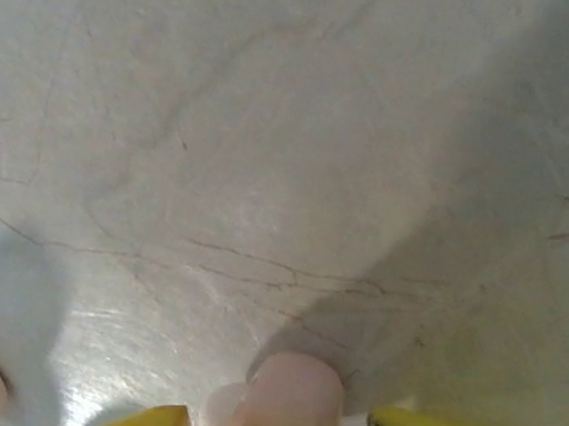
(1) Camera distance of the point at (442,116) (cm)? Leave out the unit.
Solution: 7.2
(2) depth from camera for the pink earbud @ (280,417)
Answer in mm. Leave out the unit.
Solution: 87
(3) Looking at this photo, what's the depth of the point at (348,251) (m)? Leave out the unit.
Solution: 0.085
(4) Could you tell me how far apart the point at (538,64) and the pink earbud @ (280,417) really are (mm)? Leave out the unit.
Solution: 56
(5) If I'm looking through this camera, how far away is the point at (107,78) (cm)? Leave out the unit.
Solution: 9.1
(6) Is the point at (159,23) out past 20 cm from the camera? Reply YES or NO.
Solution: NO.
